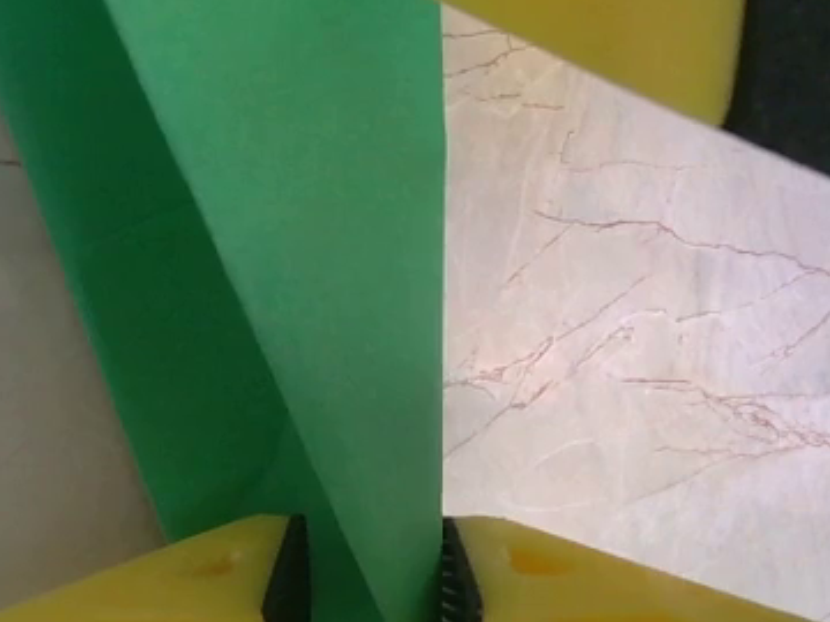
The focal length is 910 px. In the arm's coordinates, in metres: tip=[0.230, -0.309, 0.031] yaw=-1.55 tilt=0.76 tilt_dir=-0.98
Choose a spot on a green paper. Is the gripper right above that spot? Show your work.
Green paper: pixel (217, 90)
Spot straight below the gripper: (372, 561)
Gap right in the picture: about -0.025 m
Gap up in the picture: about 0.047 m
Picture right, in the arm's axes = (cos(yaw), sin(yaw)) = (cos(-1.55), sin(-1.55)) = (0.021, -1.000)
Picture up, in the arm's axes = (-sin(yaw), cos(yaw)) = (1.000, 0.021)
Move = gap right * picture right + gap up * picture up = -0.025 * (0.021, -1.000) + 0.047 * (1.000, 0.021) = (0.046, 0.026) m
Target = tip + move = (0.230, -0.309) + (0.046, 0.026) = (0.276, -0.283) m
Distance to move = sqrt(0.046^2 + 0.026^2) = 0.053 m
Lined up (within 0.02 m)? 0.053 >= 0.02, so no
